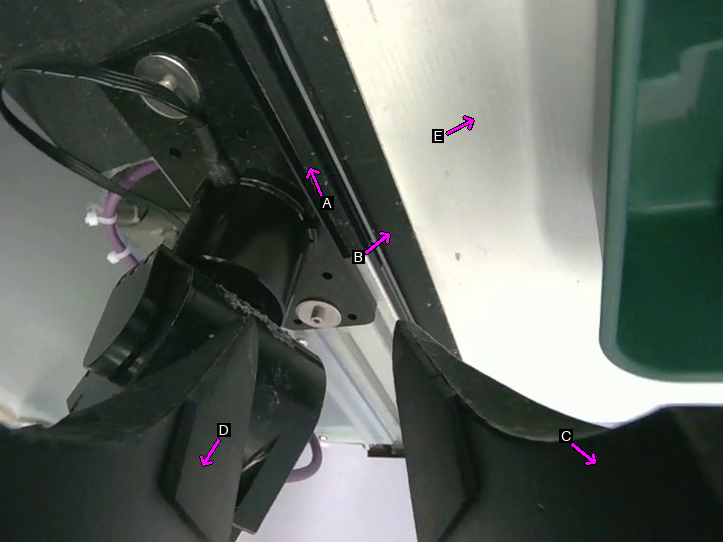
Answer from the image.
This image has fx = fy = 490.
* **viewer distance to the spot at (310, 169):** 0.240 meters
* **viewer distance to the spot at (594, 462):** 0.044 meters
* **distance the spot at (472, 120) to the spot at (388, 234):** 0.079 meters
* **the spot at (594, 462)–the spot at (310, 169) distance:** 0.212 meters
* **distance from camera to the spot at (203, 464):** 0.085 meters
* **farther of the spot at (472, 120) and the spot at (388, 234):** the spot at (388, 234)
